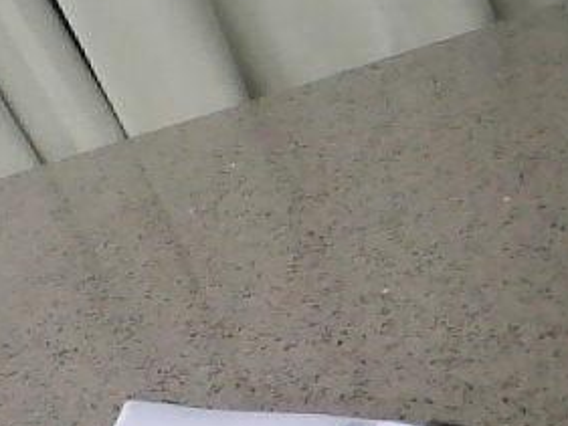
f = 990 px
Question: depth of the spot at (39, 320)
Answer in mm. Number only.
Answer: 540

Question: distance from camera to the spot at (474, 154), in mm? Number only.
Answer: 521

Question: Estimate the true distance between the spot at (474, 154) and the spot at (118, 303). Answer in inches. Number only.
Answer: 7.9

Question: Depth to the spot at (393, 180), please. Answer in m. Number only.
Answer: 0.529

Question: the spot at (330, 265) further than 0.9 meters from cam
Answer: no

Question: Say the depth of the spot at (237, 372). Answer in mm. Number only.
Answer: 435

